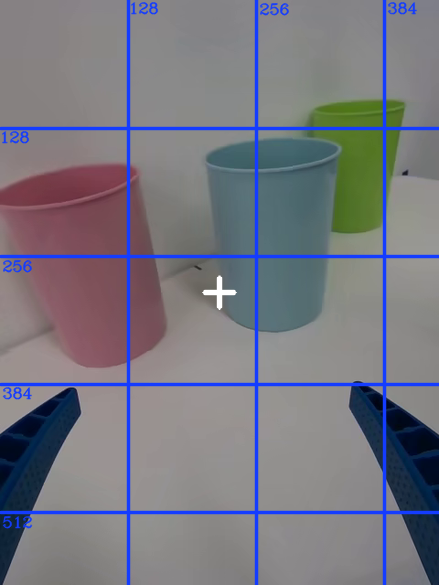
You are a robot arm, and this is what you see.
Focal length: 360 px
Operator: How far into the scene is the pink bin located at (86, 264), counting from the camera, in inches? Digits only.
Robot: 15.7
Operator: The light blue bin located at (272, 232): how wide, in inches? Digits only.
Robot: 5.8
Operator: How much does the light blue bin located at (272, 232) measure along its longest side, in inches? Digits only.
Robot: 10.6
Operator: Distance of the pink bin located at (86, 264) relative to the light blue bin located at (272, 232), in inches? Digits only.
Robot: 8.4
